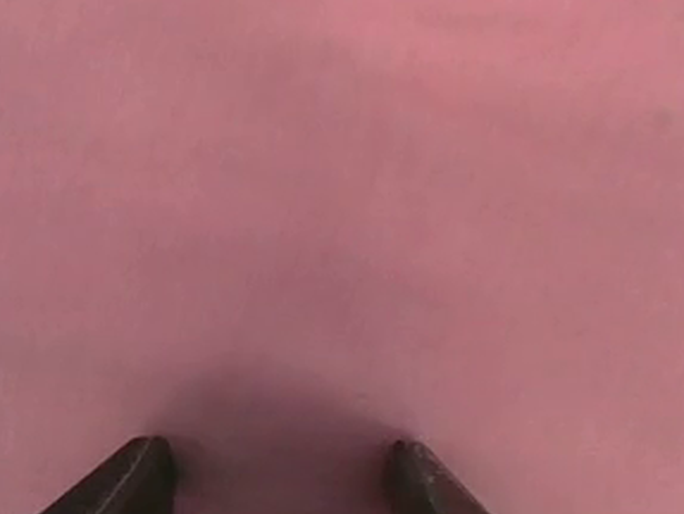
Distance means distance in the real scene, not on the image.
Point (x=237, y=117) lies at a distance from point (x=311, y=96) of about 1.2 centimetres.
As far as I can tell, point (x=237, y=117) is 14.1 centimetres from the camera.
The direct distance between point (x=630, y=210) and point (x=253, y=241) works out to 5.8 centimetres.
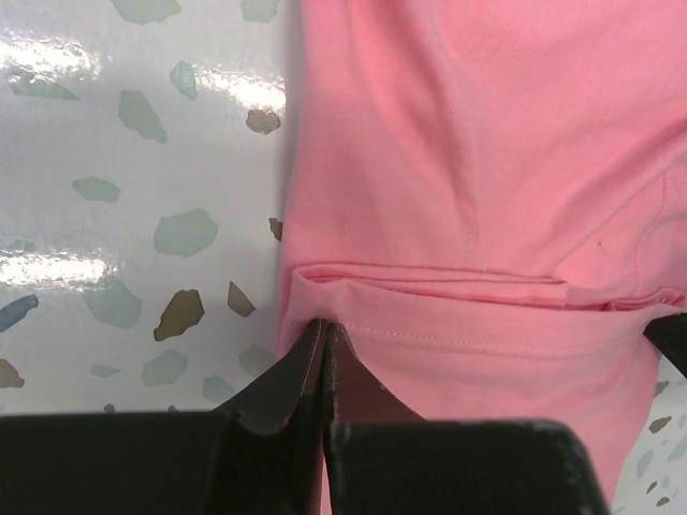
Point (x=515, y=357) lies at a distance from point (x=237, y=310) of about 11.6 centimetres.
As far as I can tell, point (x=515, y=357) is 17.7 centimetres from the camera.
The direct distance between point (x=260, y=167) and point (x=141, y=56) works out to 4.4 centimetres.
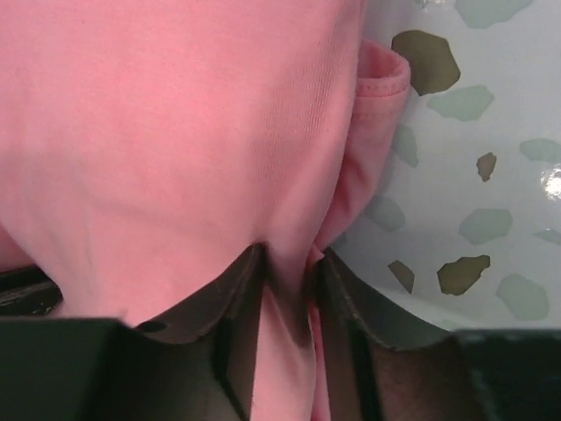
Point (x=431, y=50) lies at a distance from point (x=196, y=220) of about 9.8 centimetres.
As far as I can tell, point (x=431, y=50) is 10.7 centimetres from the camera.
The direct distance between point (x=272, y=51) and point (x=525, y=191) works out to 8.5 centimetres.
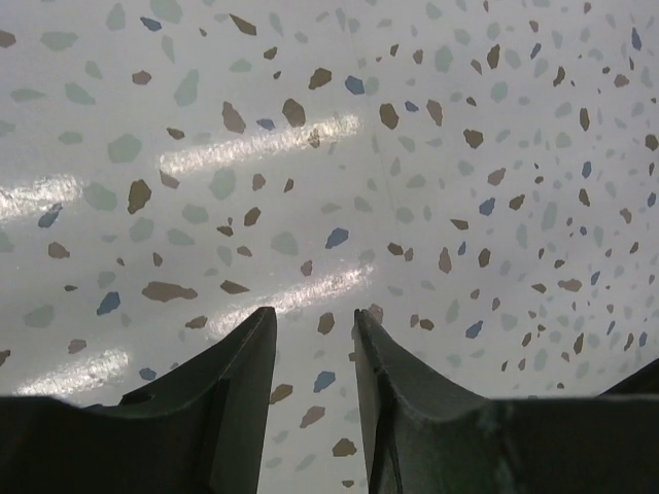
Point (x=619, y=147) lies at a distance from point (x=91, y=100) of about 44.1 centimetres.
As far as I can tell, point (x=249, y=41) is 25.1 centimetres from the camera.
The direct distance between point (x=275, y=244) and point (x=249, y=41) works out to 13.0 centimetres.
